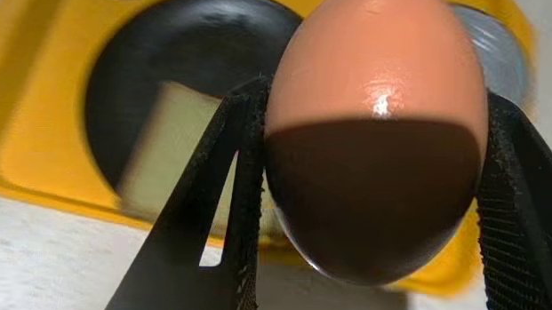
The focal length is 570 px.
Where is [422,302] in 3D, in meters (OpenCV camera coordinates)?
(0.103, 0.103, 0.400)

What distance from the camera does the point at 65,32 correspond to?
46.2cm

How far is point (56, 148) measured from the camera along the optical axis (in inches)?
16.99

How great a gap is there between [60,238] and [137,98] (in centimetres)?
11.3

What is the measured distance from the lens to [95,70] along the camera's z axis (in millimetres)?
439

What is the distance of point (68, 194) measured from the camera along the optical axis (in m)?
0.422

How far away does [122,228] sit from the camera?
0.414 m

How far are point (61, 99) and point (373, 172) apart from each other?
0.387 meters

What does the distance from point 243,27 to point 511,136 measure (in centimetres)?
36.4

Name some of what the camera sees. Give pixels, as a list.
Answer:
- egg (378,123)

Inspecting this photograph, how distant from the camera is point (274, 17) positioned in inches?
17.61

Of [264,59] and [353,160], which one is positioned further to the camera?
[264,59]

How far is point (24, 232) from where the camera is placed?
1.352 ft

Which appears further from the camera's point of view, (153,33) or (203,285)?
(153,33)

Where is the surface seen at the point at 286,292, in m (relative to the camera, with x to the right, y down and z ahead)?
(0.008, 0.095, 0.401)

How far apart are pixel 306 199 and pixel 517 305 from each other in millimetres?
42

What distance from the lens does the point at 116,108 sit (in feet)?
1.416
